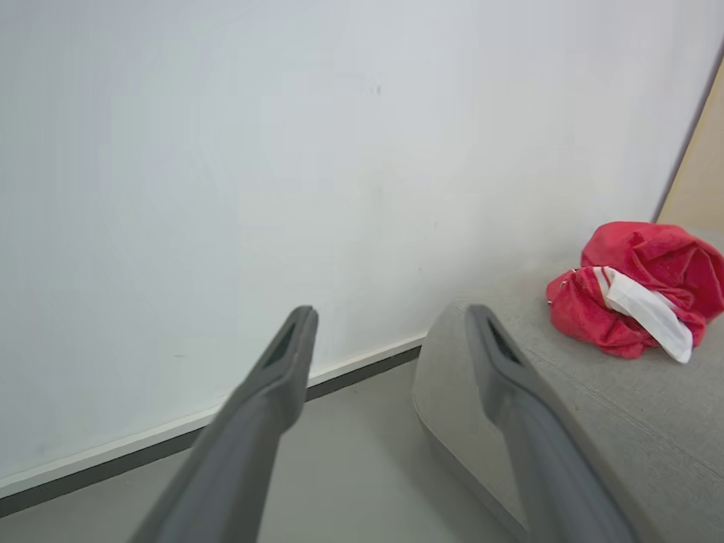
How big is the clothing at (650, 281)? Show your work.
True size ≈ 16.6 cm
Edge pixels: (597, 347), (689, 234)
Size in the image = √((689 - 597)² + (347 - 234)²) = 146 px
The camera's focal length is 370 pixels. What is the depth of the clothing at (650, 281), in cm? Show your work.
Distance = focal length × true size / size in the image = 370 × 16.6 / 146 = 42.1 cm
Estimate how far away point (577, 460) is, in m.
0.062
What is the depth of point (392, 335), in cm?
82.7
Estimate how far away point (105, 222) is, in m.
0.441
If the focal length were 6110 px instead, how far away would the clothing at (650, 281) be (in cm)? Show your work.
Distance = focal length × true size / size in the image = 6110 × 16.6 / 146 = 694.7 cm
